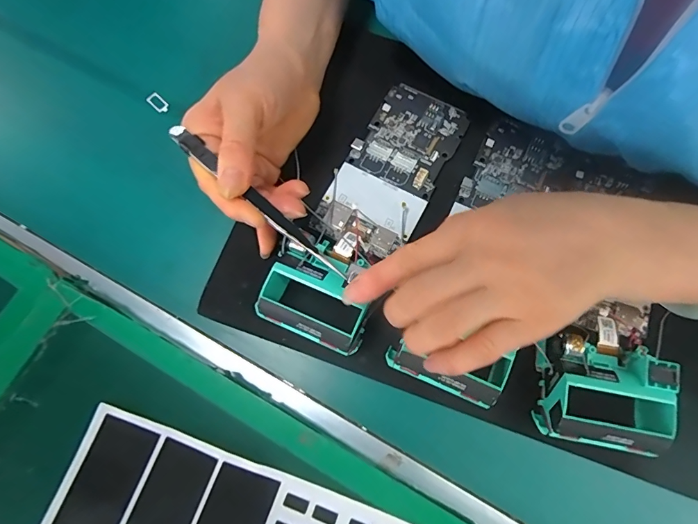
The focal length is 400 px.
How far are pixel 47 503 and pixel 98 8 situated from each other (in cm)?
60.5

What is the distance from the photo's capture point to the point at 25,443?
264 mm

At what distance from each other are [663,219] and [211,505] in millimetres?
294

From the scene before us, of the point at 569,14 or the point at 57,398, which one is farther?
the point at 57,398

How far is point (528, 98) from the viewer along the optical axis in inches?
8.90

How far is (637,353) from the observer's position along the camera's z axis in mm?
220

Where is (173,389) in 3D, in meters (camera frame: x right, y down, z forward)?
(-0.108, 0.080, 0.265)

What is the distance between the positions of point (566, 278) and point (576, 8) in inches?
4.92

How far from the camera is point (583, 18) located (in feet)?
0.573

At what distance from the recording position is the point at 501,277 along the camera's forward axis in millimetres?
179

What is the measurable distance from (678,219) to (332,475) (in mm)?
238

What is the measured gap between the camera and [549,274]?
0.178m

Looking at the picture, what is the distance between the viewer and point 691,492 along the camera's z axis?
0.224 m

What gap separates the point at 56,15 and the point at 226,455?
599mm

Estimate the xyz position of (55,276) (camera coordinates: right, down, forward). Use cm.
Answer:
(-19.4, 1.0, 29.2)

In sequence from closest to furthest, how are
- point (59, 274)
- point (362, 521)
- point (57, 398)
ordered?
point (362, 521), point (57, 398), point (59, 274)

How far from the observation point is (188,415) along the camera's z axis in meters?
0.259

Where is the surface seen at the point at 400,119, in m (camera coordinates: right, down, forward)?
(0.040, -0.107, 0.297)

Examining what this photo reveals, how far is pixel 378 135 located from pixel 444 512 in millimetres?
253

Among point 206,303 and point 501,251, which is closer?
point 501,251

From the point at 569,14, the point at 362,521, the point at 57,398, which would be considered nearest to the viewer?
the point at 569,14

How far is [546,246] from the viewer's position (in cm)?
18.0

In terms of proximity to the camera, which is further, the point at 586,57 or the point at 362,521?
the point at 362,521
